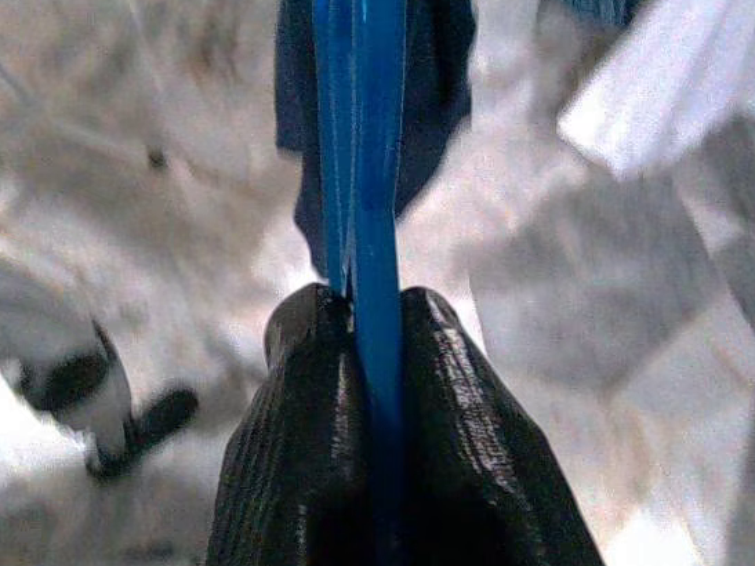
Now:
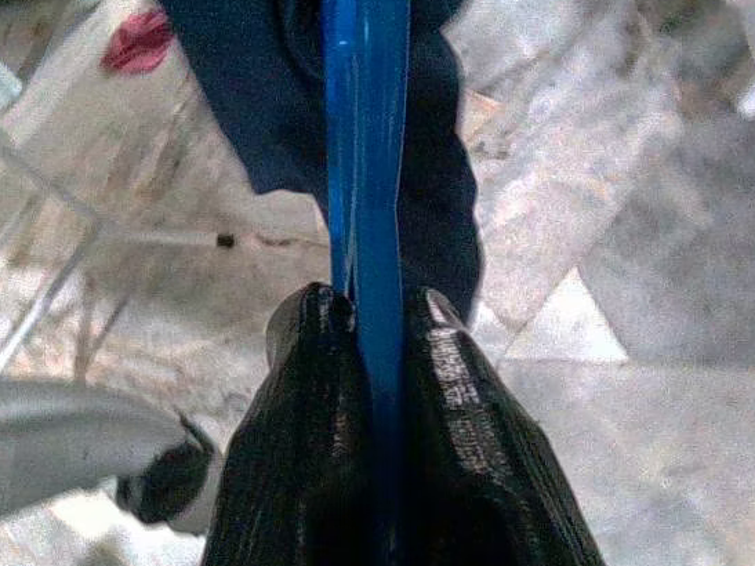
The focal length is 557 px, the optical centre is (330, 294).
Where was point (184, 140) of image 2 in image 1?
[132, 42]
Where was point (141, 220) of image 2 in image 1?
[69, 112]
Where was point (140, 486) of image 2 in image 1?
[39, 374]
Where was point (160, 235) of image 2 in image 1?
[87, 133]
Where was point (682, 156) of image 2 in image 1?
[577, 203]
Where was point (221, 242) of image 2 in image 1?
[151, 158]
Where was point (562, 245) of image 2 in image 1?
[464, 254]
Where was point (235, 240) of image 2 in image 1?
[165, 161]
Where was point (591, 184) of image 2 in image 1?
[501, 207]
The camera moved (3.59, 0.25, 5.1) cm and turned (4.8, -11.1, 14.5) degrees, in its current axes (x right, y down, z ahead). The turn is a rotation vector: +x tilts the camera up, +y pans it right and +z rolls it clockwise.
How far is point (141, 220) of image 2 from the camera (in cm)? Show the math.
Same point in image 1: (69, 112)
Lens distortion: small
With the camera's turn undone = (69, 112) rotated by (-4.8, 11.1, -14.5) degrees = (166, 224)
Disparity in x = 166 − 141 = 25 px
Pixels from centre = 166 − 330 = -164 px
Depth = (focal length × move right − pixels from centre × move ahead) ÷ disparity = (557 × 3.59 − (-164) × 5.1) ÷ 25 = (1999.63 − (-836.4)) ÷ 25 = 2836.03 ÷ 25 = 113.4 cm
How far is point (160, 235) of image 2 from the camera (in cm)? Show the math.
Same point in image 1: (87, 133)
Lens distortion: small
With the camera's turn undone = (87, 133) rotated by (-4.8, 11.1, -14.5) degrees = (185, 238)
Disparity in x = 185 − 160 = 25 px
Pixels from centre = 185 − 330 = -145 px
Depth = (focal length × move right − pixels from centre × move ahead) ÷ disparity = (557 × 3.59 − (-145) × 5.1) ÷ 25 = (1999.63 − (-739.5)) ÷ 25 = 2739.13 ÷ 25 = 109.6 cm
